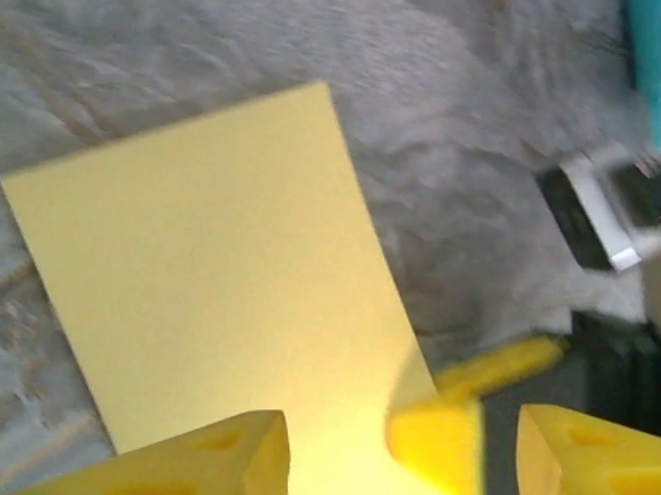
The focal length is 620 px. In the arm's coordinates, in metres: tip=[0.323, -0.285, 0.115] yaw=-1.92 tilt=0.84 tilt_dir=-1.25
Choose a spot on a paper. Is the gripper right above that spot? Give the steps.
Paper: pixel (217, 256)
Spot straight below the gripper: (158, 347)
Gap right in the image ≈ 0.016 m
Gap up in the image ≈ 0.024 m
Image right, in the arm's axes = (cos(yaw), sin(yaw)) = (cos(-1.92), sin(-1.92)) = (-0.342, -0.940)
Image up, in the arm's axes = (-sin(yaw), cos(yaw)) = (0.940, -0.342)
Move = gap right × image right + gap up × image up = 0.016 × (-0.342, -0.940) + 0.024 × (0.940, -0.342) = (0.017, -0.023) m
Target = tip + move = (0.323, -0.285) + (0.017, -0.023) = (0.340, -0.308) m
Distance to move = √(0.017² + (-0.023)²) = 0.029 m
Lined up (within 0.02 m)? 0.029 ≥ 0.02, so no
